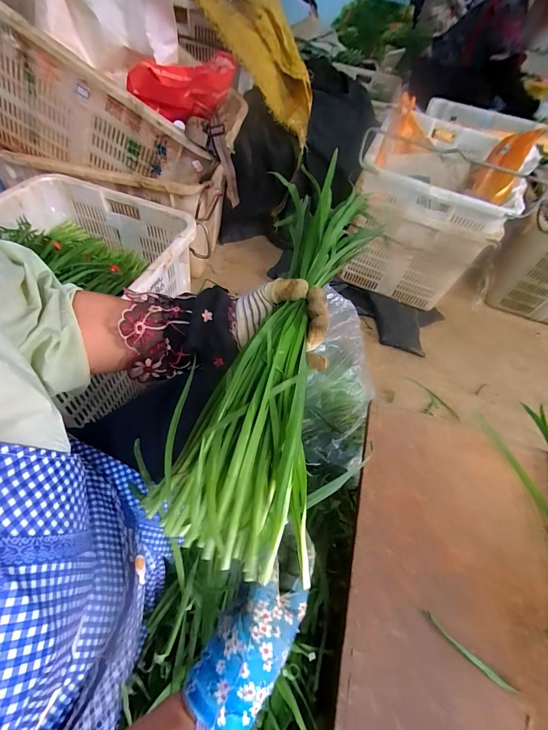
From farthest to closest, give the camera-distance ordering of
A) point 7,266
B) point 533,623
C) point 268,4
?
point 268,4 > point 533,623 > point 7,266

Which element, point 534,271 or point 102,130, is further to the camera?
point 534,271

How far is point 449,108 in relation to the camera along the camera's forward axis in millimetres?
1611

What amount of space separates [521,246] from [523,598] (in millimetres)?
1138

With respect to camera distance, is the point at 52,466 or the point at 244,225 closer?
the point at 52,466

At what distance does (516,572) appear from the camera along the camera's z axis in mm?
392

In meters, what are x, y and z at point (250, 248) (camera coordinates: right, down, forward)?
(-0.096, -0.469, 1.312)

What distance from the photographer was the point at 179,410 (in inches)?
11.99

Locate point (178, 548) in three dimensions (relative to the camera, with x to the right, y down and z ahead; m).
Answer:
(-0.119, 0.229, 0.407)

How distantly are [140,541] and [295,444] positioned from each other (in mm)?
232

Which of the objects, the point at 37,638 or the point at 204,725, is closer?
the point at 37,638

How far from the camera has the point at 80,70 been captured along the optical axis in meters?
0.67

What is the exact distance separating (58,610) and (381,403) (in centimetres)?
44.4

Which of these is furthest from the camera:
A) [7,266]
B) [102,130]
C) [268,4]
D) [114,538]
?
[268,4]

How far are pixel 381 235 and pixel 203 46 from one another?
78.4 cm

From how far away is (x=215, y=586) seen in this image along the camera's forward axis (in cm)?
39.2

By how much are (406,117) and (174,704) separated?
1582 millimetres

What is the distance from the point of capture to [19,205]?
0.77 m

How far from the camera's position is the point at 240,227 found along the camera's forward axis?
1276mm

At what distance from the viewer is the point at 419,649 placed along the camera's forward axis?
0.34m

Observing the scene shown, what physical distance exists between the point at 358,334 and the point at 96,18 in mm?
862

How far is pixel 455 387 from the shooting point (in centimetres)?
102.6

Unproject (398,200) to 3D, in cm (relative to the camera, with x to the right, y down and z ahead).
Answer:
(36.2, -47.7, 94.9)
